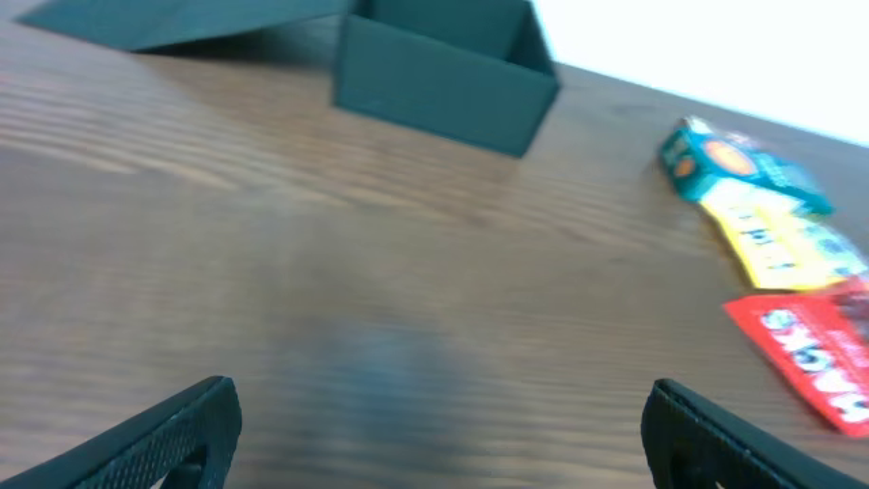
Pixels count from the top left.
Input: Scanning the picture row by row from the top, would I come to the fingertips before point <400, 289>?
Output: No.
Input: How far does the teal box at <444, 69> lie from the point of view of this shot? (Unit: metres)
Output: Around 0.36m.
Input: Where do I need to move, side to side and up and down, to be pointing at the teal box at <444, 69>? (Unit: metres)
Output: Move 0.01m right and 0.04m up.
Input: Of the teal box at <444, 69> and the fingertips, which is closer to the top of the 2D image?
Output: The teal box at <444, 69> is closer to the top edge than the fingertips.
